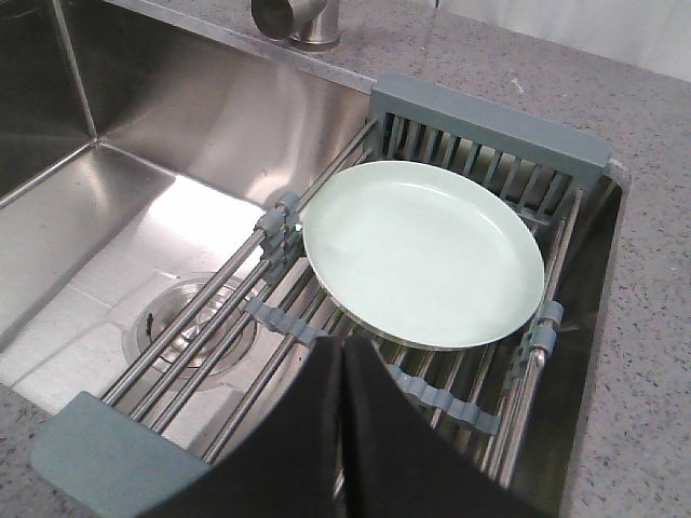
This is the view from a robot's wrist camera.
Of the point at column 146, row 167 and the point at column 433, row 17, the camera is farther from the point at column 146, row 167.
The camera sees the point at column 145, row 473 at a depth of twenty-one centimetres.
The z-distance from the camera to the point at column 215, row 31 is fifty centimetres.
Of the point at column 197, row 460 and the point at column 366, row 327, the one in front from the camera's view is the point at column 197, row 460.
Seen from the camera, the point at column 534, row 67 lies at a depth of fifty-two centimetres.
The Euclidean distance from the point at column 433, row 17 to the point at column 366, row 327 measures thirty-eight centimetres.
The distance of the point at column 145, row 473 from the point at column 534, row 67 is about forty-eight centimetres.
